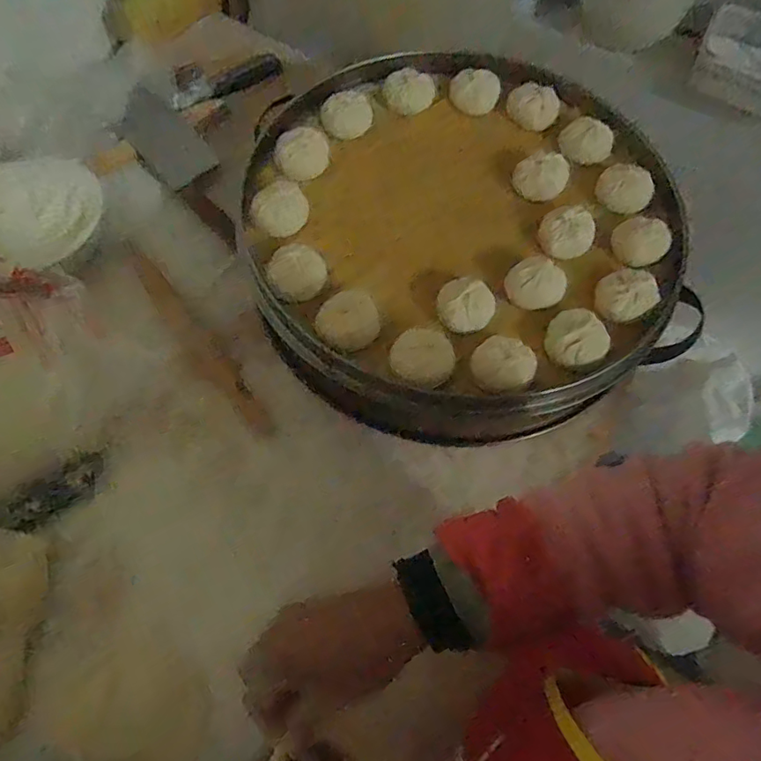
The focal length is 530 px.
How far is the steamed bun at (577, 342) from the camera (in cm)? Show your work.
Opposite edges: (543, 339), (611, 340)
Actual size ≈ 6.7 cm
Size in pixels = √((611 - 543)² + (340 - 339)²) = 68 px
Depth = focal length × actual size / size in pixels = 530 × 6.7 / 68 = 52.2 cm
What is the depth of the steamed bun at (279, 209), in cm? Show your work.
Opposite edges: (249, 209), (310, 209)
Actual size ≈ 6.6 cm
Size in pixels = 310 - 249 = 61 px
Depth = focal length × actual size / size in pixels = 530 × 6.6 / 61 = 57.3 cm
